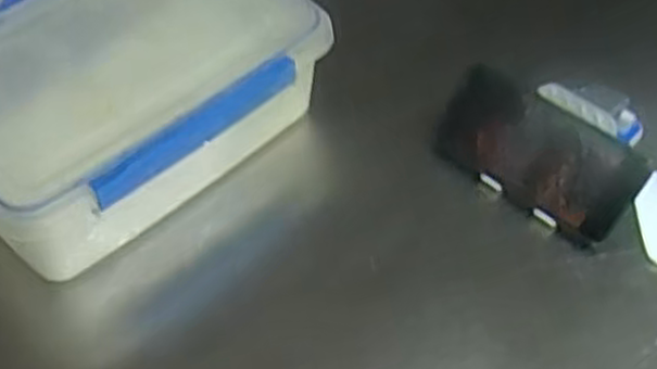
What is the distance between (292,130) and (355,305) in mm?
159

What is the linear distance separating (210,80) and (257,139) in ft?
0.238

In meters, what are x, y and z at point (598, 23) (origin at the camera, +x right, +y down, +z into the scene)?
(0.629, -0.377, 1.947)

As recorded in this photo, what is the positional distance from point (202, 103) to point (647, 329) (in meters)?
0.356

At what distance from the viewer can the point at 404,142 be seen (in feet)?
2.293

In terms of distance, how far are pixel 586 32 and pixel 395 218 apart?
1467 millimetres

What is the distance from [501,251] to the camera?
639 mm

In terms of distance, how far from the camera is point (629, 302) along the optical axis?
61.3 centimetres

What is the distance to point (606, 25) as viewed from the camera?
1941 millimetres

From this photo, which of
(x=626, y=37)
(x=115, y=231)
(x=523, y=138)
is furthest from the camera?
(x=626, y=37)

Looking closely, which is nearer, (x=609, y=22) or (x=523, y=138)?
(x=523, y=138)

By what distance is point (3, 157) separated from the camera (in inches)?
22.02

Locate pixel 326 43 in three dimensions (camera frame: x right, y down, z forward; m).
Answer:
(-0.002, -0.111, 0.641)

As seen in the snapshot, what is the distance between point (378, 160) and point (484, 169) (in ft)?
0.294

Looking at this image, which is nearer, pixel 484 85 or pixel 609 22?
pixel 484 85

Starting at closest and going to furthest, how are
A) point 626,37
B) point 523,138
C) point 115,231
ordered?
1. point 115,231
2. point 523,138
3. point 626,37

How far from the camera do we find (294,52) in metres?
0.616

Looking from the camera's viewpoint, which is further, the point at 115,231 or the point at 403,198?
the point at 403,198

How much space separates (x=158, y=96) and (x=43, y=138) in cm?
8.9

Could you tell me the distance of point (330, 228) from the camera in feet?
2.264

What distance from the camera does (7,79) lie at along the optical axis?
61.7 cm

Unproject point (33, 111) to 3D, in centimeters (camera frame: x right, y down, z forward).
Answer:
(-22.4, -5.6, 60.1)

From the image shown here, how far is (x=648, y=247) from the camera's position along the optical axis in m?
0.632
